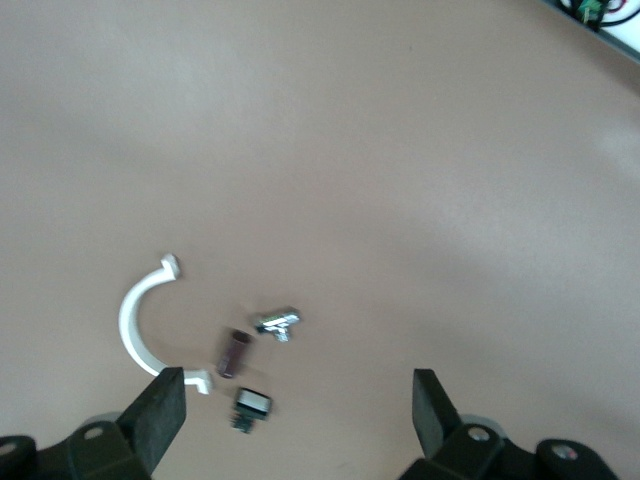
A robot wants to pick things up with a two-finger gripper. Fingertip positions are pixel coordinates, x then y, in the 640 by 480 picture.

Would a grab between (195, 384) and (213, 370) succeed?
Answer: Yes

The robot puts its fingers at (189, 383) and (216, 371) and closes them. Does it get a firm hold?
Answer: Yes

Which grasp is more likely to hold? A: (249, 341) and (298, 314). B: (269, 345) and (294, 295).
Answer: B

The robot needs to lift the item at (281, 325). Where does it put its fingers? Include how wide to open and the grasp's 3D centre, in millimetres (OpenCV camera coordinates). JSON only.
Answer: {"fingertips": [[270, 338], [292, 301]], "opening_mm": 64, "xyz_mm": [-59, 105, 538]}

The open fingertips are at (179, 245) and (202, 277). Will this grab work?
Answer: No

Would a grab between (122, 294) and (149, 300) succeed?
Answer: Yes

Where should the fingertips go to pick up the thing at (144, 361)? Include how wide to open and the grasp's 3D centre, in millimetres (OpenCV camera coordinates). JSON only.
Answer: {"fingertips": [[119, 300], [144, 307]], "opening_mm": 35, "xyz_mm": [-262, 82, 528]}

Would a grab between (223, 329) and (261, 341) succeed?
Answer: Yes

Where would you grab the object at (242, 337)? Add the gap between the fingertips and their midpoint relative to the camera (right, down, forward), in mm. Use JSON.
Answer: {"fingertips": [[219, 345], [249, 357]], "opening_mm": 45, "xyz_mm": [-125, 151, 545]}

